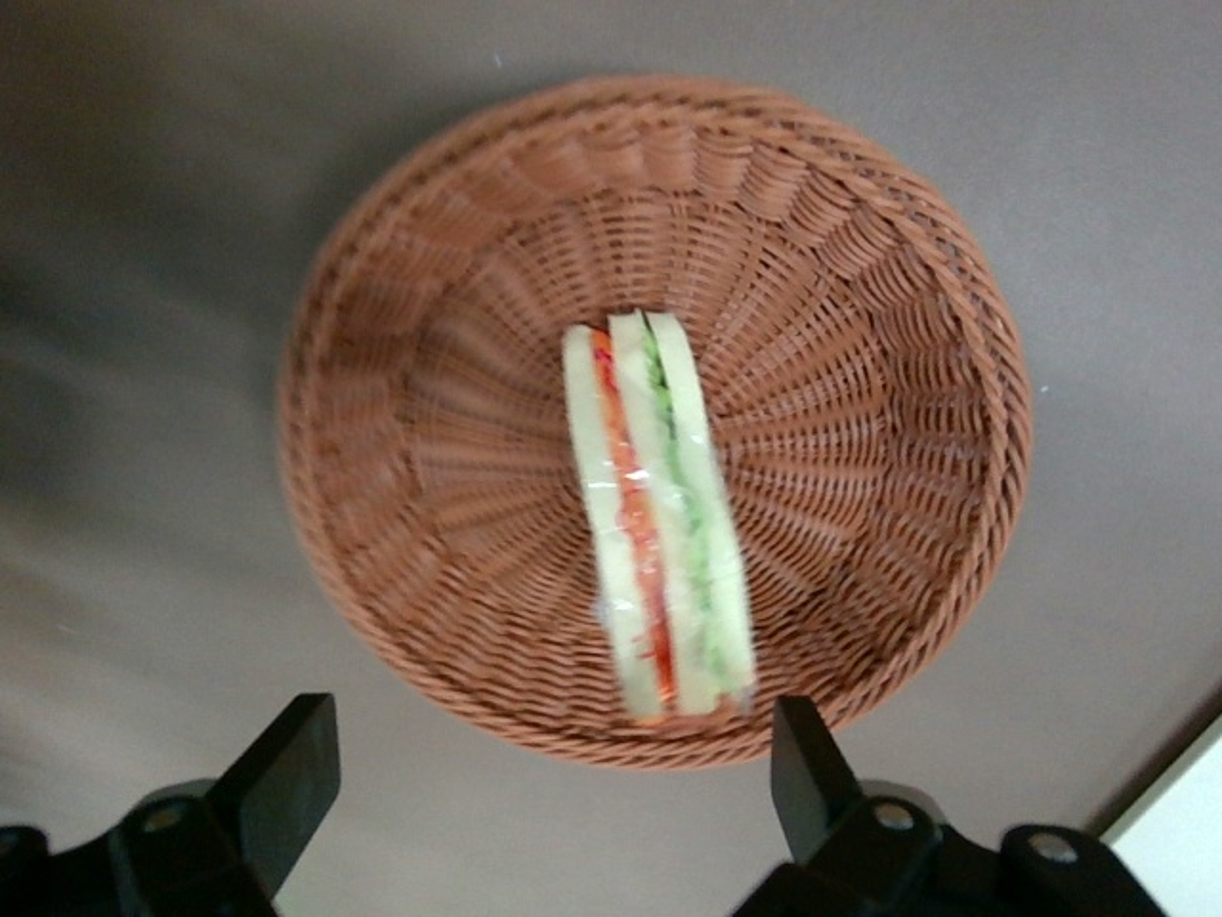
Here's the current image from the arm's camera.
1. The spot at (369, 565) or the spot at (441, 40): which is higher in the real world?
The spot at (369, 565)
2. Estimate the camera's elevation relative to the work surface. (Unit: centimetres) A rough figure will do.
32 cm
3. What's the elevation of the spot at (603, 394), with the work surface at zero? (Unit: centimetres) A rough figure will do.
6 cm
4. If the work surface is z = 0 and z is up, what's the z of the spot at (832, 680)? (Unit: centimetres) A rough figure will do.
5 cm
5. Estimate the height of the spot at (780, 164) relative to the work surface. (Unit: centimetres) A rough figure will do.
4 cm
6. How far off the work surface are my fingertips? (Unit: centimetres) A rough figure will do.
19 cm
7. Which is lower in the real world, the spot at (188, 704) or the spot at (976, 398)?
The spot at (188, 704)
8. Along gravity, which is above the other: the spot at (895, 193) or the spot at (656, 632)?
The spot at (656, 632)
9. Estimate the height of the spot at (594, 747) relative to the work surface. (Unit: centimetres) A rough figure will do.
6 cm
